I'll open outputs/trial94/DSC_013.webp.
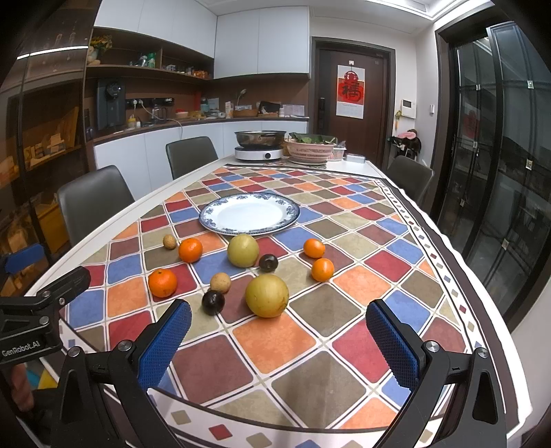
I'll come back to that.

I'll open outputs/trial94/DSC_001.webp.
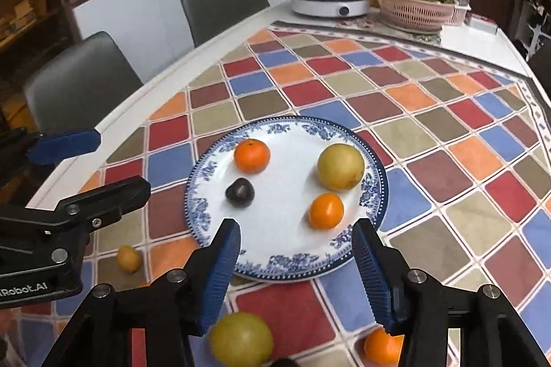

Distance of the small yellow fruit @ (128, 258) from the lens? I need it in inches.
Looks like 8.3 inches.
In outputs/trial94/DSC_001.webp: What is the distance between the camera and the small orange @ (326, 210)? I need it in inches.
About 9.2 inches.
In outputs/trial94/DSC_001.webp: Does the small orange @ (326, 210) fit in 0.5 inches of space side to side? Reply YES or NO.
NO.
